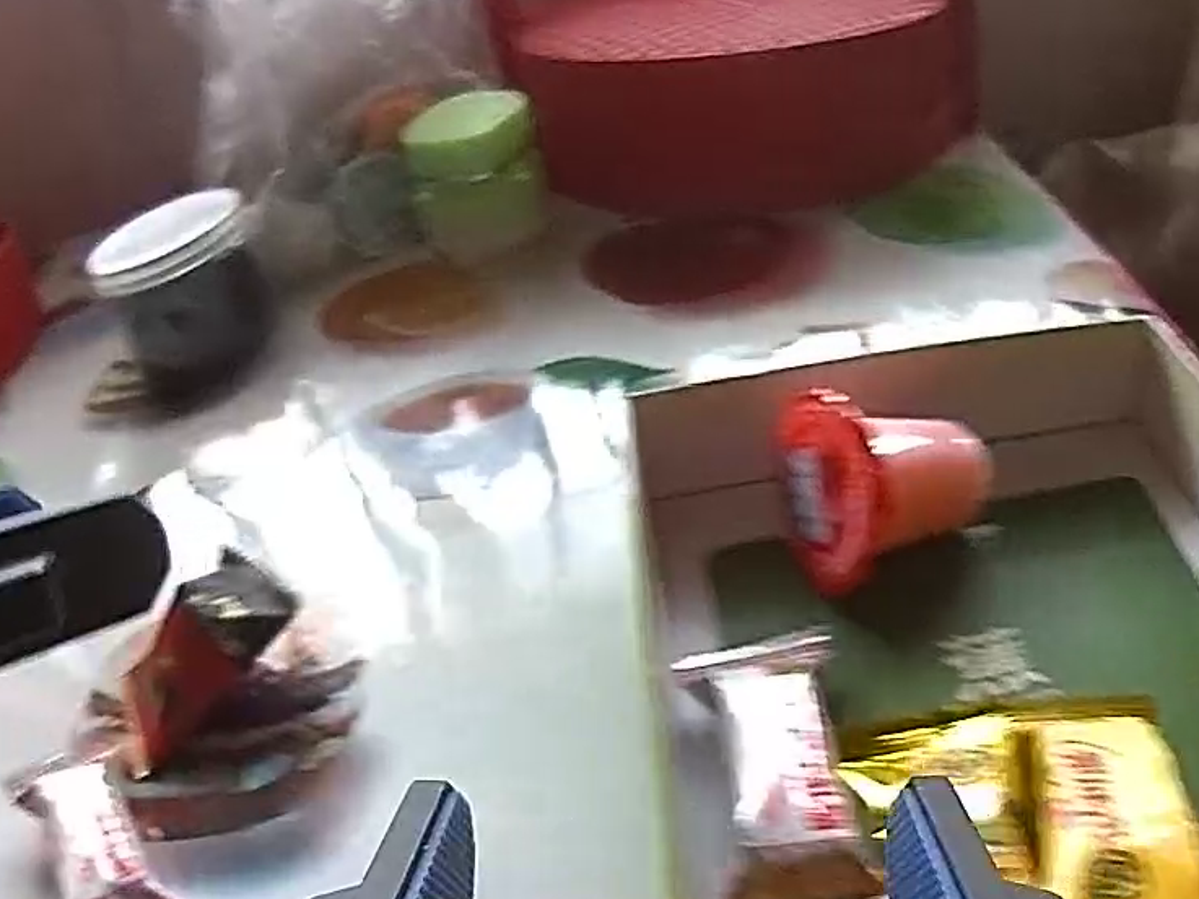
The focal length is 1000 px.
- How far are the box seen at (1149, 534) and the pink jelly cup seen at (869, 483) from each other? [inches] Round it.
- about 3 inches
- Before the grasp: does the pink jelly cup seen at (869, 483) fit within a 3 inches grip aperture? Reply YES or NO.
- YES
